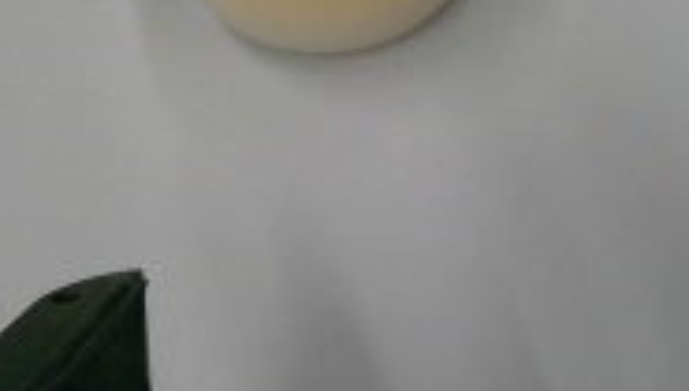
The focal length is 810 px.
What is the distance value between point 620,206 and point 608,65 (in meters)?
0.03

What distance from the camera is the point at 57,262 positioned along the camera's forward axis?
0.520 ft

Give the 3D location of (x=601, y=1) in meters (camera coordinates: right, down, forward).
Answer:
(0.054, -0.040, 0.171)

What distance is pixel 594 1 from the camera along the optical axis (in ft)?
0.56

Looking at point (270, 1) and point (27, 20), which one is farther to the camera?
point (27, 20)

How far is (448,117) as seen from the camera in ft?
0.54

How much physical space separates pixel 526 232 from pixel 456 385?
3.2 cm

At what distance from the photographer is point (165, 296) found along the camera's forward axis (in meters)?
0.15

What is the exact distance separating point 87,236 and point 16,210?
16mm

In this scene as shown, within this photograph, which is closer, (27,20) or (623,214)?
(623,214)

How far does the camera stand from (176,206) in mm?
161

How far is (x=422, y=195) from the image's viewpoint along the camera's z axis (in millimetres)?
157

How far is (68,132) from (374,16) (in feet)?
0.22

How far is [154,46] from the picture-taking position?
0.579 ft

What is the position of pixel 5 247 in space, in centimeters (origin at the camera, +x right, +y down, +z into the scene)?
(-6.7, 1.0, 16.1)

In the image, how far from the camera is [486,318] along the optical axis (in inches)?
5.75

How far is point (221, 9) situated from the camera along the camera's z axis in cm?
15.9

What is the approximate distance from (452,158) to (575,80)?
0.03 meters

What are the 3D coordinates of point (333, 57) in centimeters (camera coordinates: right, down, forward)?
(-0.2, -2.8, 17.1)

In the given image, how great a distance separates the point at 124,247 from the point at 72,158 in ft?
0.08

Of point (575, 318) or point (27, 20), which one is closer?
point (575, 318)
